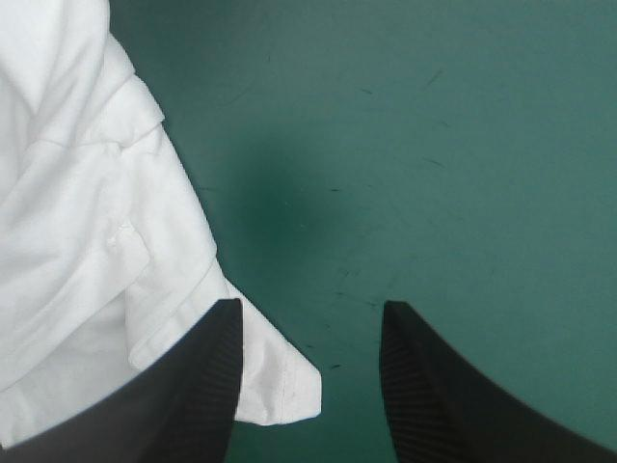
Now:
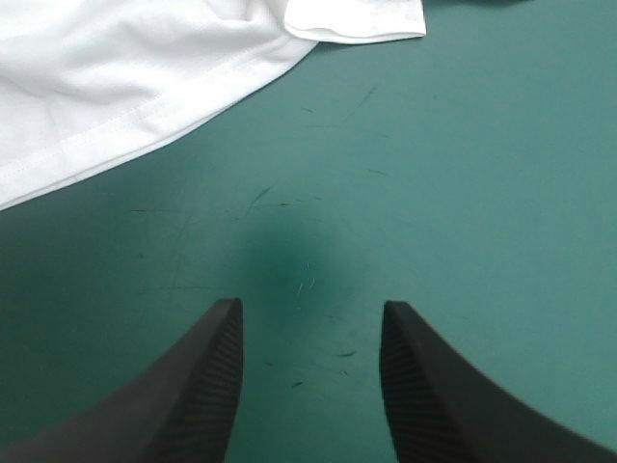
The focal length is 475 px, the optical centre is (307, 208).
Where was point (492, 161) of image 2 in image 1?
[551, 155]
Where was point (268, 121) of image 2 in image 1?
[323, 98]
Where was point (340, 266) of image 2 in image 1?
[387, 255]
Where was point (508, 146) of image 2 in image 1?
[570, 140]
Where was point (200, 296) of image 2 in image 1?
[244, 277]
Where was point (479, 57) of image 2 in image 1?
[553, 42]
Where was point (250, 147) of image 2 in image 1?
[302, 126]
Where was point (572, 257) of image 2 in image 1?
[616, 256]
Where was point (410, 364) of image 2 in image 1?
on the gripper
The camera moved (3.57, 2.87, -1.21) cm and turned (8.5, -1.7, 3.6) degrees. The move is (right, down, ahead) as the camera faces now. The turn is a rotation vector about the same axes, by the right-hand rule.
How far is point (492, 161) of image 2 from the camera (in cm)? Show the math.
In image 1: (551, 155)
Lens distortion: small
Without the rotation = (551, 155) rotated by (-8.5, 1.7, -3.6) degrees = (565, 210)
Parallax in x = 565 - 492 = 73 px
Pixels from centre = 565 - 307 = 258 px
Depth = (focal length * move right - pixels from centre * move ahead) / parallax = (475 * 3.57 - 258 * (-1.21)) / 73 = (1695.75 - (-312.18)) / 73 = 2007.93 / 73 = 27.5 cm
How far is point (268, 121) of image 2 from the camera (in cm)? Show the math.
In image 1: (323, 98)
Lens distortion: small
Without the rotation = (323, 98) rotated by (-8.5, 1.7, -3.6) degrees = (332, 169)
Parallax in x = 332 - 268 = 64 px
Pixels from centre = 332 - 307 = 25 px
Depth = (focal length * move right - pixels from centre * move ahead) / parallax = (475 * 3.57 - 25 * (-1.21)) / 64 = (1695.75 - (-30.25)) / 64 = 1726 / 64 = 27.0 cm
